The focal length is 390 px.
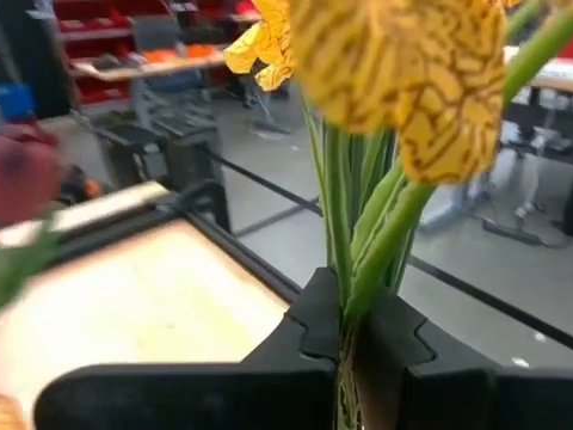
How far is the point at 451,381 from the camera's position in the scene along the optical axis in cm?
4.5

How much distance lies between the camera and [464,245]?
193.8 cm

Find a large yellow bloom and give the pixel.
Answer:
(406, 60)

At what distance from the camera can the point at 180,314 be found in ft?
1.577

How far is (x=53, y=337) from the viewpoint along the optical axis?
465mm

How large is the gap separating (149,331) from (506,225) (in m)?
2.098

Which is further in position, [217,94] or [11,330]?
[217,94]

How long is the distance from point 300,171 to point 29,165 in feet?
8.868

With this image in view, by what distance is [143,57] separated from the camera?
2862 millimetres

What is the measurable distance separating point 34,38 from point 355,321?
14.667ft

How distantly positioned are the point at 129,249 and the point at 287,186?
204.8 centimetres

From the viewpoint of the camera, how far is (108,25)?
361.8cm

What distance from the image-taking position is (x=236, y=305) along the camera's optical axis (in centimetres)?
48.7

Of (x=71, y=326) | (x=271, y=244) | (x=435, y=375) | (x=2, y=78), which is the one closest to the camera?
(x=435, y=375)

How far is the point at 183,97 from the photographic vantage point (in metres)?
4.091

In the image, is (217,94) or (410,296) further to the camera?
(217,94)

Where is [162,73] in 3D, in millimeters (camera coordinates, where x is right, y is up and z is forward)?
(-841, 969, 2695)

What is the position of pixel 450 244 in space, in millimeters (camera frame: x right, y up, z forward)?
(859, -153, 1960)
